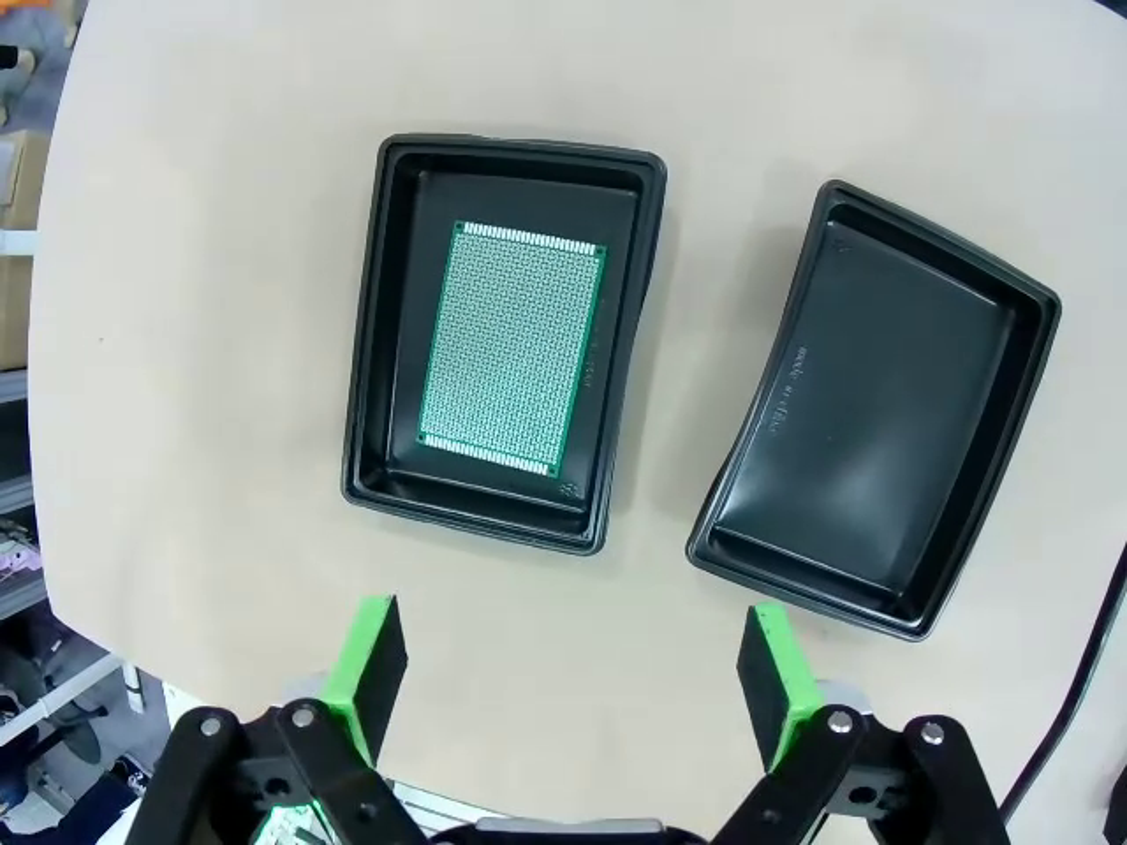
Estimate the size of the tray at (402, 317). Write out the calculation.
Physical size ≈ 18.9 cm
Opposite edges: (473, 531), (525, 142)
Apparent size = sqrt((525 - 473)^2 + (531 - 142)^2) = 392 px
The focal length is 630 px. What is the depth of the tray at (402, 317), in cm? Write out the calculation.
Distance from the camera = focal length * physical size / apparent size = 630 * 18.9 / 392 = 30.4 cm
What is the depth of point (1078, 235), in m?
0.247
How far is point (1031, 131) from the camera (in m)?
0.242
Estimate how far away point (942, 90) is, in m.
0.250
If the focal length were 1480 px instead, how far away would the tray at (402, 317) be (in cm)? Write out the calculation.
Distance from the camera = focal length * physical size / apparent size = 1480 * 18.9 / 392 = 71.4 cm
